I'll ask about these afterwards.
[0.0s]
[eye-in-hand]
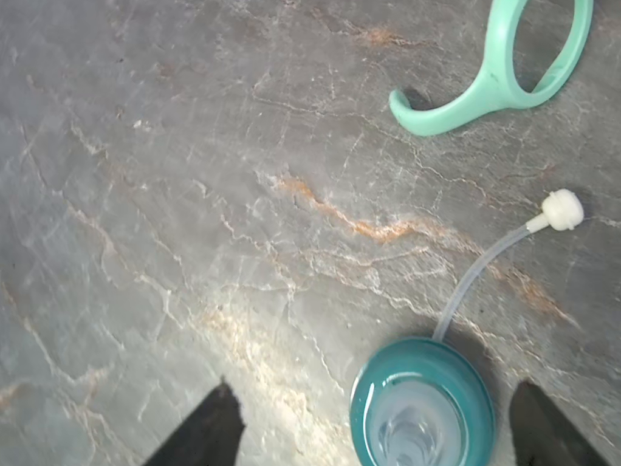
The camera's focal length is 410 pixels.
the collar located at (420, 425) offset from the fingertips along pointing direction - 0.053m
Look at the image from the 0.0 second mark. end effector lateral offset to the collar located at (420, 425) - right: 0.021m
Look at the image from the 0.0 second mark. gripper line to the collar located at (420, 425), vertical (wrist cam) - down: 0.083m
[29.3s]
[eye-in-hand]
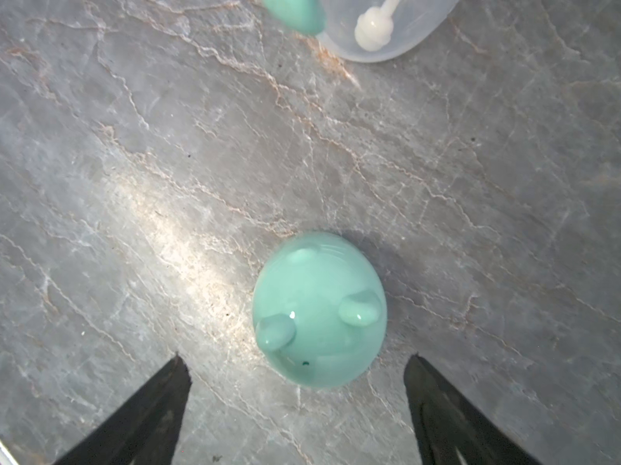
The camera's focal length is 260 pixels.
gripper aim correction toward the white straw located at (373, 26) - right: 0.038m, up: 0.113m
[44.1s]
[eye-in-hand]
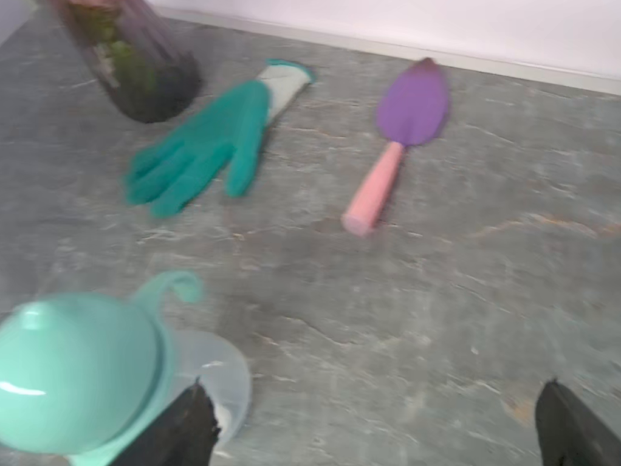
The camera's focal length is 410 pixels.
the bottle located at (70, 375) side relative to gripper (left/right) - left
